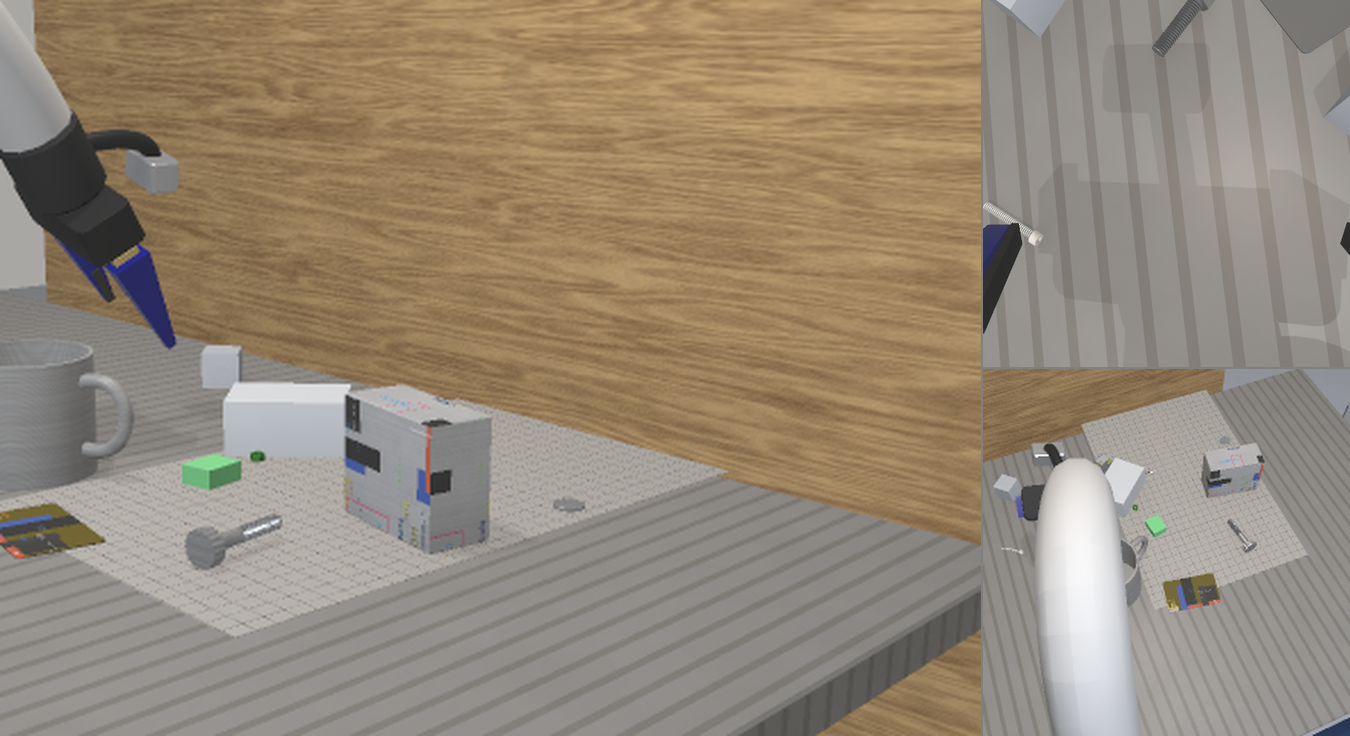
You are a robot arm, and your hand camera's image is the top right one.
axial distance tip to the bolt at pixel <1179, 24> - 11.2 cm
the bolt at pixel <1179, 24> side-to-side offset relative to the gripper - right 1.0 cm
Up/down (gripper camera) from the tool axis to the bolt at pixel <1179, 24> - up
